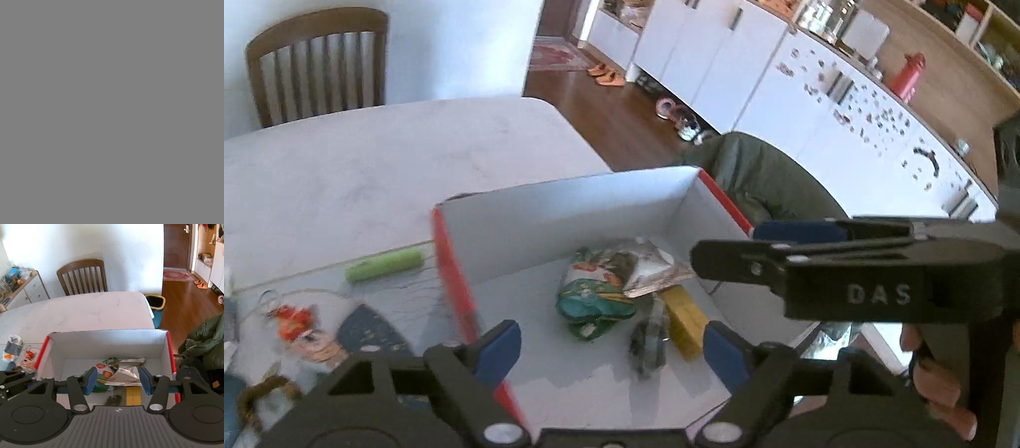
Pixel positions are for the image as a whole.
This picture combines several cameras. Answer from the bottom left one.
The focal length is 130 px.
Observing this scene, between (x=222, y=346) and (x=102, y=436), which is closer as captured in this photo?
(x=102, y=436)

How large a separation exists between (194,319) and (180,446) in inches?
60.00

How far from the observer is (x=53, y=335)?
0.937 feet

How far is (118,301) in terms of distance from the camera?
476 mm

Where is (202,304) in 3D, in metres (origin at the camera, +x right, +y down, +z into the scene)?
(1.225, -0.452, 1.385)

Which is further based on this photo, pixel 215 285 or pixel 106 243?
pixel 215 285

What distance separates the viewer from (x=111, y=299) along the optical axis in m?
0.493

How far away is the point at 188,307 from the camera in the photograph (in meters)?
1.376

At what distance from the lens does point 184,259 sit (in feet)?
6.813

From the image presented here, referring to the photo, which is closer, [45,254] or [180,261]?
[45,254]

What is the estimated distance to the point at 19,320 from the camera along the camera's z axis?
52.1 centimetres

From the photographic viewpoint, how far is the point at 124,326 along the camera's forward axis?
39.1 centimetres

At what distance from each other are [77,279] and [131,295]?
72.6 centimetres

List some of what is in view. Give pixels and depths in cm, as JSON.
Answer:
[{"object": "green jacket", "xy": [223, 344], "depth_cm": 37.2}, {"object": "wooden chair", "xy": [82, 276], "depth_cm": 99.3}]

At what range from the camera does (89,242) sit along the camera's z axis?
77.6 centimetres

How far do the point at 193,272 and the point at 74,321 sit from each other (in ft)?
9.099

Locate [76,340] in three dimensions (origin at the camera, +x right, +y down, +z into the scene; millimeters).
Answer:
(-82, 9, 286)

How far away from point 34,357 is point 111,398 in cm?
30.0
